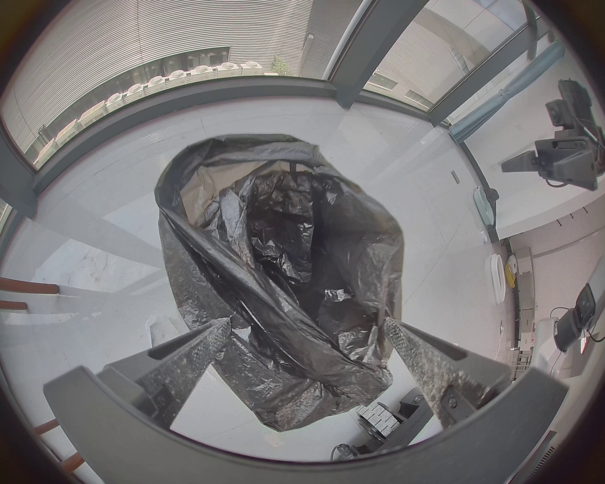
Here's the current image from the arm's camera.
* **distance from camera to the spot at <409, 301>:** 19.3 inches
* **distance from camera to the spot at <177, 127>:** 14.6 inches
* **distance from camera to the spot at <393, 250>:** 5.0 inches
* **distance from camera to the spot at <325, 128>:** 22.1 inches
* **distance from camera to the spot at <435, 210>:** 27.0 inches
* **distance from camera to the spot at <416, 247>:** 22.1 inches
